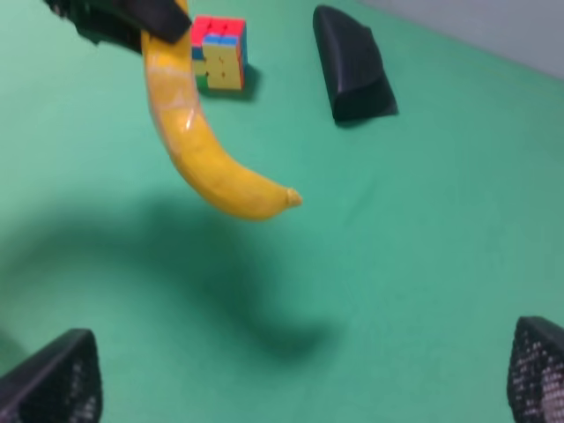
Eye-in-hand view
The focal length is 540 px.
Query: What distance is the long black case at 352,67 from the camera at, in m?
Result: 0.564 m
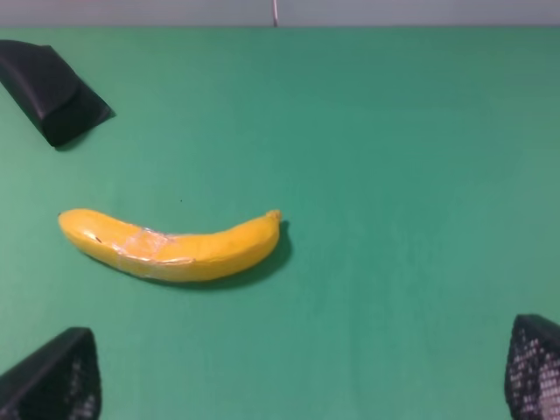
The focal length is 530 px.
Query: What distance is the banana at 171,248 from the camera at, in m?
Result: 0.404 m
